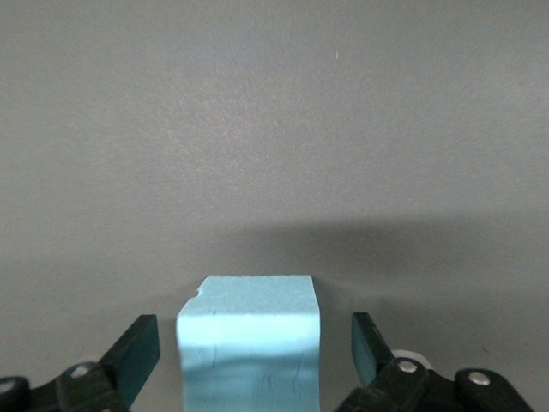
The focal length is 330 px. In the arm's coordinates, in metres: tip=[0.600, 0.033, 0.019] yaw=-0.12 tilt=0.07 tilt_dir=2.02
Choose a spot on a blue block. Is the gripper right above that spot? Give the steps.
Blue block: pixel (248, 343)
Where the gripper would land: (256, 335)
Error right in the image ≈ 0.001 m
Error up in the image ≈ 0.011 m (as if seen from straight overhead; perspective puts the point's pixel below the landing spot)
Image right, in the arm's axes = (cos(yaw), sin(yaw)) = (cos(-0.12), sin(-0.12)) = (0.993, -0.120)
Image up, in the arm's axes = (-sin(yaw), cos(yaw)) = (0.120, 0.993)
Move = error right * image right + error up * image up = 0.001 * (0.993, -0.120) + 0.011 * (0.120, 0.993) = (0.002, 0.011) m
New position = tip + move = (0.600, 0.033) + (0.002, 0.011) = (0.602, 0.044) m
Length of the move = sqrt(0.002^2 + 0.011^2) = 0.011 m
Lined up (within 0.02 m)? 0.011 < 0.02, so yes
